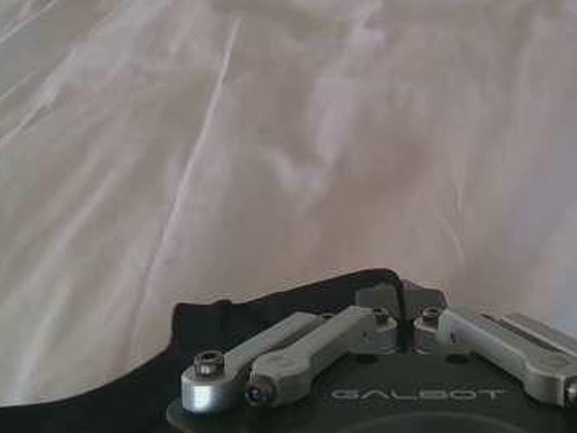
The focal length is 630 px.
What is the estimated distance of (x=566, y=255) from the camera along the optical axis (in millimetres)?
292

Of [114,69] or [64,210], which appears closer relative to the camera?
[64,210]

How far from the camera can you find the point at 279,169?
39.7cm

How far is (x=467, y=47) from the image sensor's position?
0.41m

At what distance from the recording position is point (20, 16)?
0.75m

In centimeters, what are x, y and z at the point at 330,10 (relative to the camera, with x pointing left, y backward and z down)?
(-3.6, -52.1, -17.6)

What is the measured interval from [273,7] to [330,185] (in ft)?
0.81

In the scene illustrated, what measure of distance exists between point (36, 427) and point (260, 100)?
252 mm

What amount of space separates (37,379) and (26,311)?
0.185ft

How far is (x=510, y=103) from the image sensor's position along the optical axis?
1.186 feet

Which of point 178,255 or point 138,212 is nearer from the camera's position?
point 178,255

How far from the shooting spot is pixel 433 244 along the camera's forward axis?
0.32 m

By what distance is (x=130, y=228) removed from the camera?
0.41 metres

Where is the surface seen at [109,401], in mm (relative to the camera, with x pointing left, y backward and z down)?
(80, -305, 83)

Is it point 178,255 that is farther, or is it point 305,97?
point 305,97

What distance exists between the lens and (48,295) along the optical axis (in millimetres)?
401

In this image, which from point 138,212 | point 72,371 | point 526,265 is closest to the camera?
point 526,265

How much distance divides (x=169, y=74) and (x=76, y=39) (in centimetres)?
19.2

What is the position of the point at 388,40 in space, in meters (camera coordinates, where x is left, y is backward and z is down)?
(-0.075, -0.454, -0.131)

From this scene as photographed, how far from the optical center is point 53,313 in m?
0.39

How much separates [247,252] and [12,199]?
0.21m

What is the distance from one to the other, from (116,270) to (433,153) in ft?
0.66

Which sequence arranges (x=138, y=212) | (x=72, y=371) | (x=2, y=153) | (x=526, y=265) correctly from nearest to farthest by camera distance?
1. (x=526, y=265)
2. (x=72, y=371)
3. (x=138, y=212)
4. (x=2, y=153)
